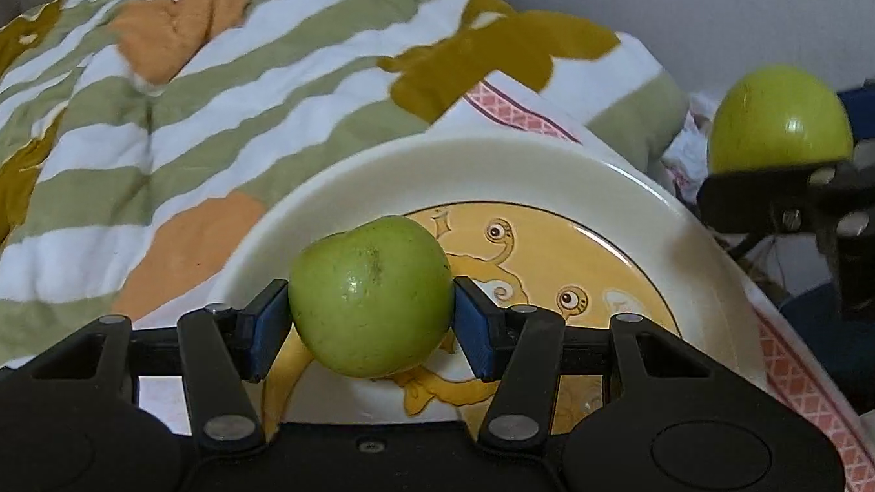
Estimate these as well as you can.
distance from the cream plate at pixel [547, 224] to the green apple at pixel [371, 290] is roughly 0.100m
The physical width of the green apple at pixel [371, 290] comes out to 0.048m.
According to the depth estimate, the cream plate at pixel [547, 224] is 0.195m from the camera.
